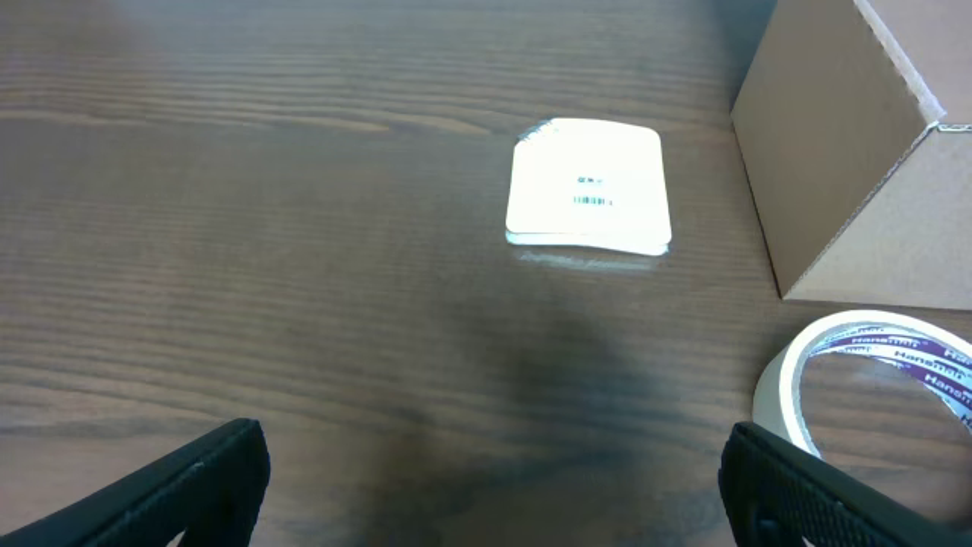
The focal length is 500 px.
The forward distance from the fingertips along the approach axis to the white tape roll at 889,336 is 92 mm.
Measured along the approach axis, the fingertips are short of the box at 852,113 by 116 mm.
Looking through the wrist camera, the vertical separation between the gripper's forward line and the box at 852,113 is 47 mm up.
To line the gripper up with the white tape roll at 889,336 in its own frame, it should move 158 mm right and 35 mm down.
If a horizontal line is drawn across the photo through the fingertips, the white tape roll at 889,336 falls above it.
